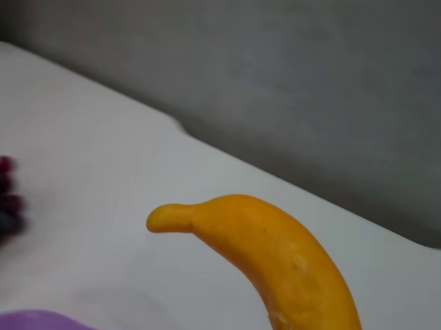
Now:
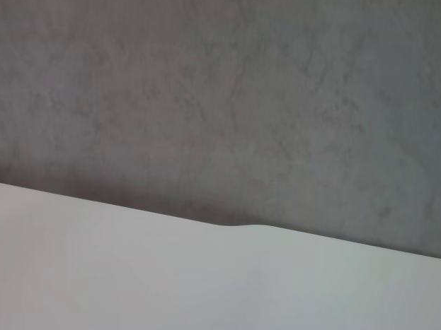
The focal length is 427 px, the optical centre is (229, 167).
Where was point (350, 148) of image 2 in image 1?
out of view
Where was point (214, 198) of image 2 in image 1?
[421, 214]
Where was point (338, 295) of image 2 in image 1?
out of view
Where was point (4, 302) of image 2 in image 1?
[231, 304]
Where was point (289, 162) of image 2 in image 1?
out of view
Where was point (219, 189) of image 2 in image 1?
[431, 208]
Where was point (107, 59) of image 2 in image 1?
[345, 48]
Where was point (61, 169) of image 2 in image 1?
[264, 140]
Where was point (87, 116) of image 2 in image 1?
[304, 100]
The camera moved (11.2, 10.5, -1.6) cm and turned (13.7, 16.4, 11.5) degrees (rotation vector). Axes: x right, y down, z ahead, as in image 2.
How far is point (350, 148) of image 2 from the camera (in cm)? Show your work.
In image 1: out of view, so can't triangulate
Depth ≈ 46.0 cm
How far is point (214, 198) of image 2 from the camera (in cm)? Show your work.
In image 1: (421, 214)
Lens distortion: small
With the camera's turn undone = (421, 214) rotated by (-13.7, -16.4, -11.5) degrees = (308, 287)
Shift in x = 308 − 214 = 94 px
Pixels from centre = 308 − 229 = 79 px
Depth = (focal length × move right − pixels from centre × move ahead) / shift = (427 × 11.2 − 79 × (-1.6)) / 94 = (4782.4 − (-126.4)) / 94 = 4908.8 / 94 = 52.2 cm
